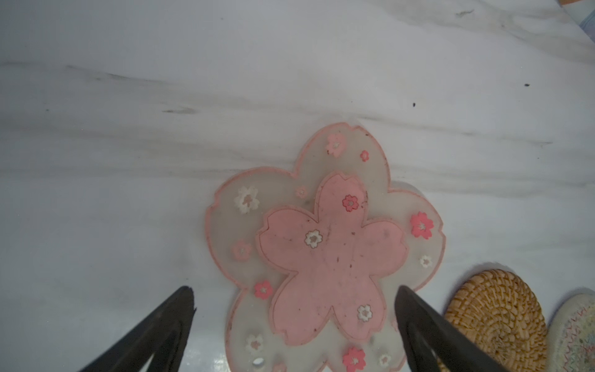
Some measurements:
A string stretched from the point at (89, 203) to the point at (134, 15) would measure 9 centimeters.
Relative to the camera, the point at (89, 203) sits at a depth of 10 centimeters.
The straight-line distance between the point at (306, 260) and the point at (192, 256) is 6 centimeters.
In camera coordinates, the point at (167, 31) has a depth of 11 centimeters.
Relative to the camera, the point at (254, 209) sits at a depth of 12 centimeters.
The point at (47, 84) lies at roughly 10 centimeters from the camera.
